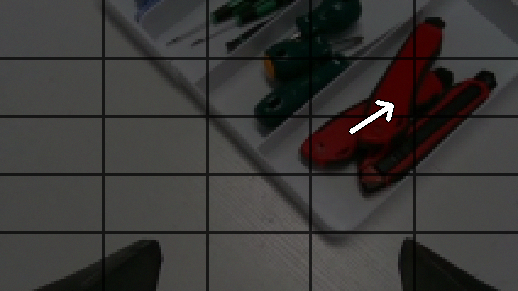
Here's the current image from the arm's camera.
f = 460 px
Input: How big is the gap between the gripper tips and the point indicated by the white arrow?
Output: approx. 0.254 meters
